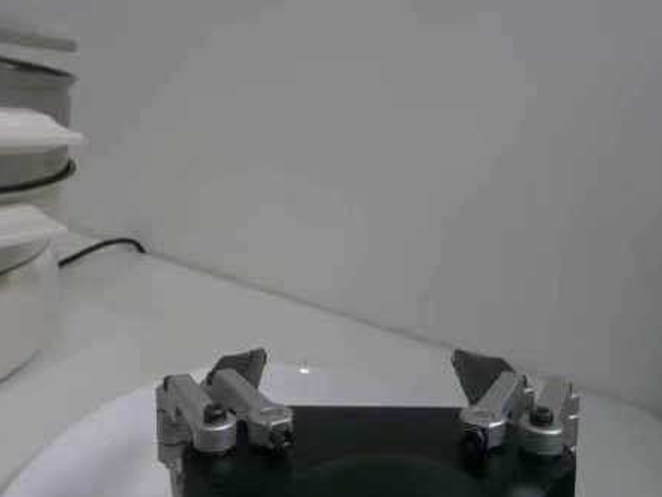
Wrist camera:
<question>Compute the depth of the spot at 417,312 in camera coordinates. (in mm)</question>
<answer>About 572 millimeters.</answer>
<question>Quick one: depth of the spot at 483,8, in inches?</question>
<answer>I'd say 18.8 inches.</answer>
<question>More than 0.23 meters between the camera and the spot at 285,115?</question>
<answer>Yes.</answer>
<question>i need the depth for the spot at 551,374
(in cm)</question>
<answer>Maybe 54.3 centimeters.</answer>
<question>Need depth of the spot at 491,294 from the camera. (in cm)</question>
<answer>54.2 centimeters or so.</answer>
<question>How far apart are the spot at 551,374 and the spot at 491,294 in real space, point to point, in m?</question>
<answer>Looks like 0.112 meters.</answer>
